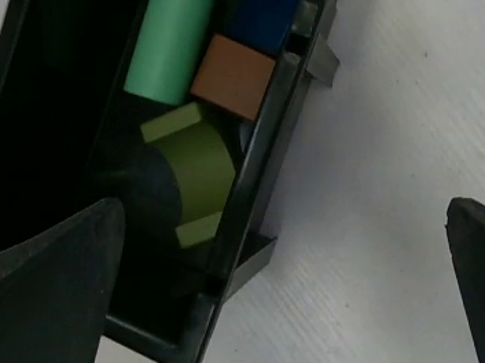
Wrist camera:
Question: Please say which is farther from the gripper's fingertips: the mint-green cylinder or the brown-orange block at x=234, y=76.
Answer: The mint-green cylinder

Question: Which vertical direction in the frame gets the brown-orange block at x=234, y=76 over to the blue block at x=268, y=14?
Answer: Up

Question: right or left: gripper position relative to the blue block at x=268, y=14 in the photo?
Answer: Right

